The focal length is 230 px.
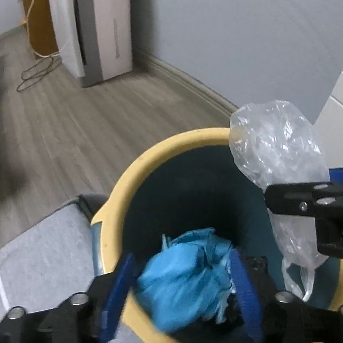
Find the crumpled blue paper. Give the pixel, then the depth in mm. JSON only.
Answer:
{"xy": [183, 279], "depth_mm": 94}

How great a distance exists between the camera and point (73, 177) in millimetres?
547

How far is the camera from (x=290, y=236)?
0.422 ft

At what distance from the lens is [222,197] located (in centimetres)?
33.8

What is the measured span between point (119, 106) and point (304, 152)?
70.3 cm

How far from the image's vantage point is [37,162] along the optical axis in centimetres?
57.9

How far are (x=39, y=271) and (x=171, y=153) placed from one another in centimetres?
18.8

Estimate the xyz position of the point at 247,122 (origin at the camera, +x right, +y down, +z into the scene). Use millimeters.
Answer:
(51, -35, 148)

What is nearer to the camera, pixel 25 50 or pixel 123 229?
pixel 123 229

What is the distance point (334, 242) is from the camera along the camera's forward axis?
0.054m

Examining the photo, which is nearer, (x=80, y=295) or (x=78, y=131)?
(x=80, y=295)

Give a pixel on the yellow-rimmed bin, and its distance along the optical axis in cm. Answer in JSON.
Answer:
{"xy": [124, 190], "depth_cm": 20.7}

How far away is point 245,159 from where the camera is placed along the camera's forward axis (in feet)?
0.479

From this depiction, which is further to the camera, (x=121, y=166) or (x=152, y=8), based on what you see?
(x=152, y=8)

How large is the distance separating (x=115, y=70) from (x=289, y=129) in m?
0.883

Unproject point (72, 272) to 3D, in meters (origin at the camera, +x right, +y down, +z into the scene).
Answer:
(-0.095, 0.093, 0.186)

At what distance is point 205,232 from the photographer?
0.116 metres

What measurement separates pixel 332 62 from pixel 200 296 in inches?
18.83

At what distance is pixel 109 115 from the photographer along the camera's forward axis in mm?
709
